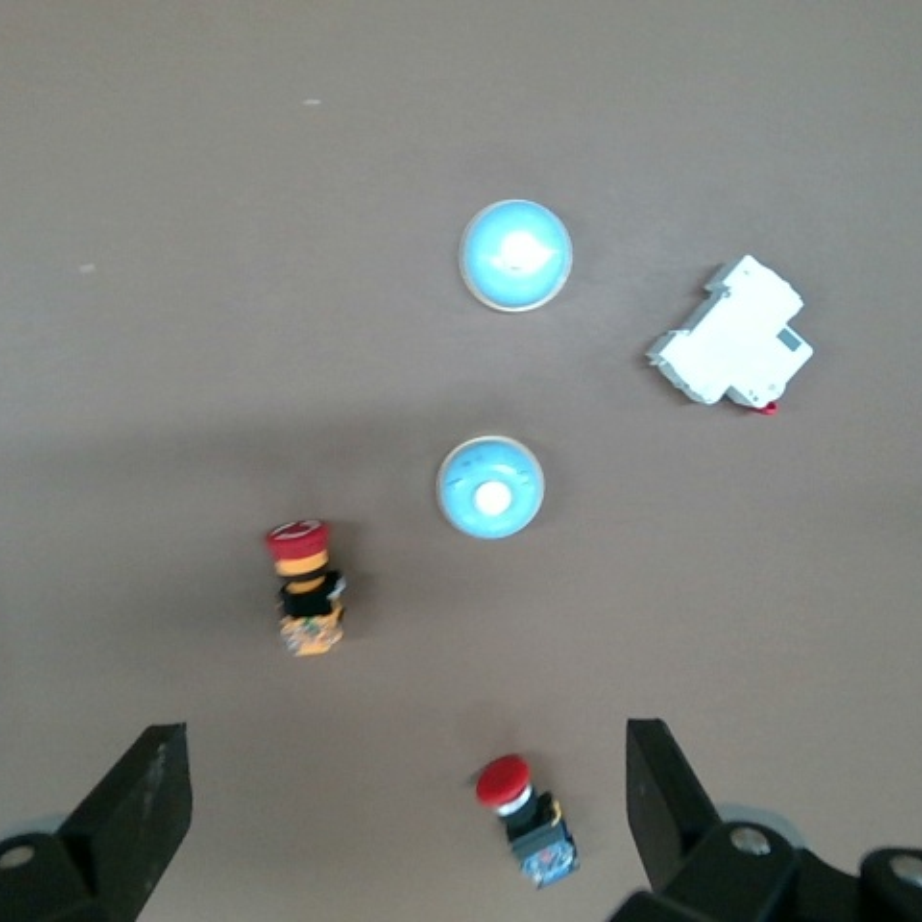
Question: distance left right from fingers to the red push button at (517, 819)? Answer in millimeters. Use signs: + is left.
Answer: -53

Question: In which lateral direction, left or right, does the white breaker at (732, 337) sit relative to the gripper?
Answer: right

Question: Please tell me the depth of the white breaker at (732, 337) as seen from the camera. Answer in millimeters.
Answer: 415

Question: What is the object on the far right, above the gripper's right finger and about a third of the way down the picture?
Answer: A white circuit breaker

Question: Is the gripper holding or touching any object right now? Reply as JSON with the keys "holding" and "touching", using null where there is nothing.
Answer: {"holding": null, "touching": null}

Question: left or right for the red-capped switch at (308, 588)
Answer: left

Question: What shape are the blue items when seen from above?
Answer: Round, like discs

